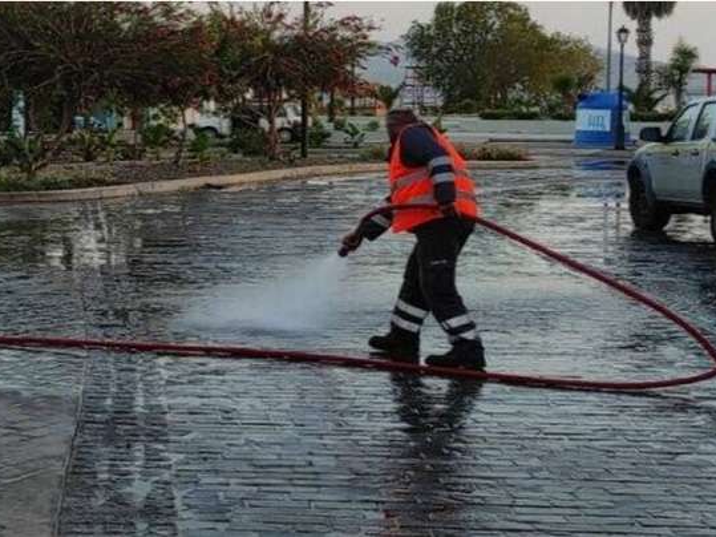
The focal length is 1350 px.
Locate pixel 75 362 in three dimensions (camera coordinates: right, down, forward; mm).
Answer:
(-1718, 569, 8259)

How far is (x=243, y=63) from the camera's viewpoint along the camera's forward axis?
102ft

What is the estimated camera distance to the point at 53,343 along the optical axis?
8.76 metres

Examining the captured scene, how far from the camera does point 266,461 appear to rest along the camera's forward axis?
238 inches

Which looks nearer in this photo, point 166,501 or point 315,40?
point 166,501

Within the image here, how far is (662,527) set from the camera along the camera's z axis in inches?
203

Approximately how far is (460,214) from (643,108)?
5453 cm

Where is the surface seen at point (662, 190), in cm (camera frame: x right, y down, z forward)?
(383, -98, 1695)

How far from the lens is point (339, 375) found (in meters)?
7.98

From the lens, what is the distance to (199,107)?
32561 millimetres

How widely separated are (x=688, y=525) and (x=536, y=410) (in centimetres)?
199

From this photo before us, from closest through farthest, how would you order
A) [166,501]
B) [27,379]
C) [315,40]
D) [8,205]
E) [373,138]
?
[166,501]
[27,379]
[8,205]
[315,40]
[373,138]

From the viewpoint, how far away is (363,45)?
32.0m

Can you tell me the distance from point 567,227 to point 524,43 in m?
62.7

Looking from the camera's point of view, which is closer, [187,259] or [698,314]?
[698,314]

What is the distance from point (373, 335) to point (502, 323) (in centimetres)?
112

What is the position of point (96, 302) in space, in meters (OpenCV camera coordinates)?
(-2.08, 0.27, 10.82)

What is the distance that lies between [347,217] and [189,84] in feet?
32.7

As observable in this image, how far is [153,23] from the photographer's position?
25.9 meters

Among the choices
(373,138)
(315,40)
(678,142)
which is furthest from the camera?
(373,138)

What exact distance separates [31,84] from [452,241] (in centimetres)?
1920

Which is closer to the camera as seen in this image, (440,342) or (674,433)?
(674,433)

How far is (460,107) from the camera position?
76.6 meters
